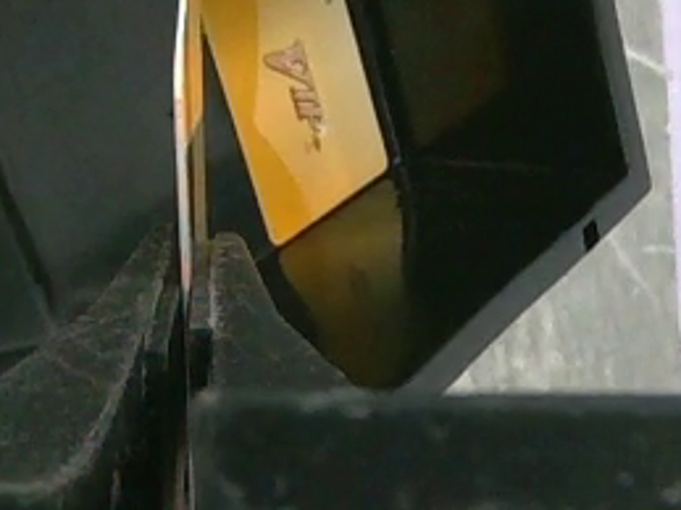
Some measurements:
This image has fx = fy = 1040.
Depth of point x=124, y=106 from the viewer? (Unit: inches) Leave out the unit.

9.7

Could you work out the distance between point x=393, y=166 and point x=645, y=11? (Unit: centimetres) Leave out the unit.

18.5

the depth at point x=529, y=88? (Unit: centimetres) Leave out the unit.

28.7

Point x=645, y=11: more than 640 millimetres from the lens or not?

No.

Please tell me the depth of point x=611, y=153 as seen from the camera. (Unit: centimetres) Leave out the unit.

27.9

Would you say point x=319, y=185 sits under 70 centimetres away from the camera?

Yes.

